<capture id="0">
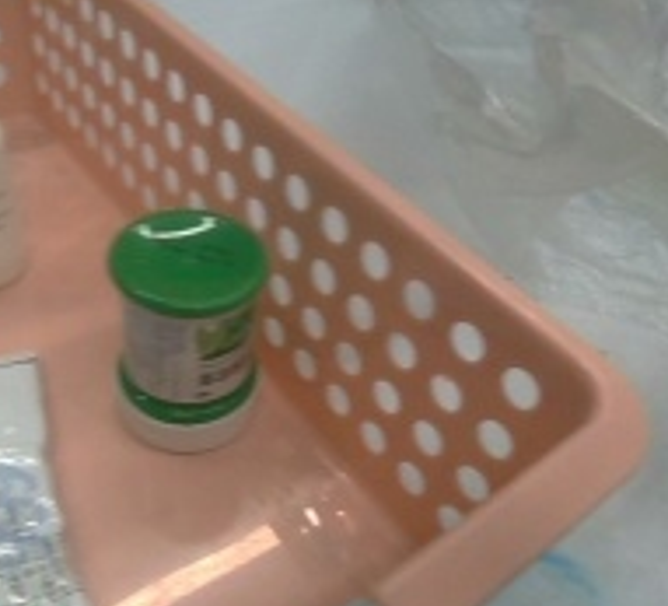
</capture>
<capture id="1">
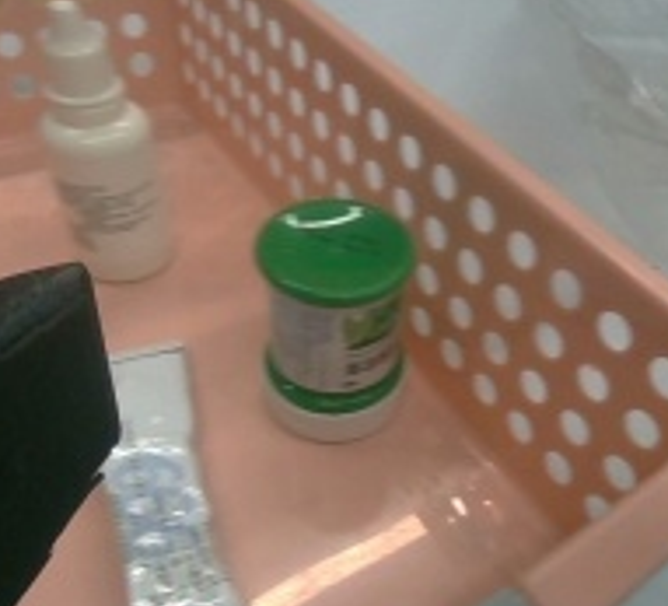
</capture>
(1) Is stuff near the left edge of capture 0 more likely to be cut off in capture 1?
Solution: no
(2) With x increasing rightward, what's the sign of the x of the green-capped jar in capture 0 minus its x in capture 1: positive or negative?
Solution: negative
